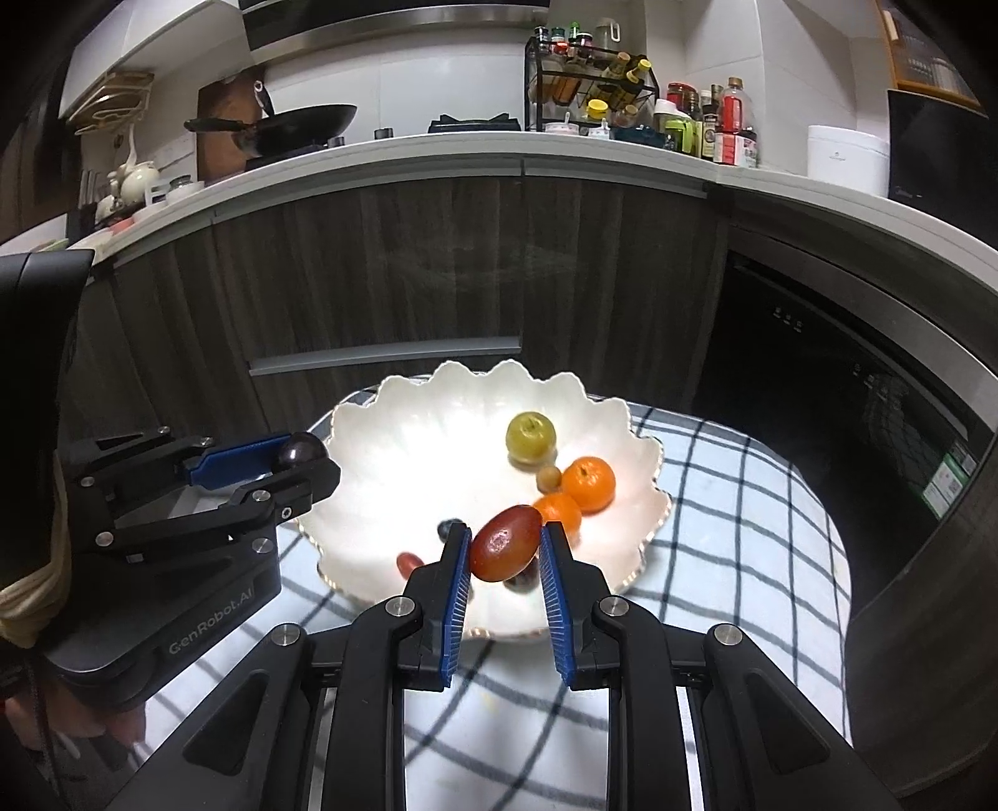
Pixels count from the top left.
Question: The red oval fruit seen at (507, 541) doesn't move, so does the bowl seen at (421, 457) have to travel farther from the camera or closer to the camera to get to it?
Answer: closer

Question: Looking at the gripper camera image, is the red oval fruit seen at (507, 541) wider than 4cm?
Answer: no

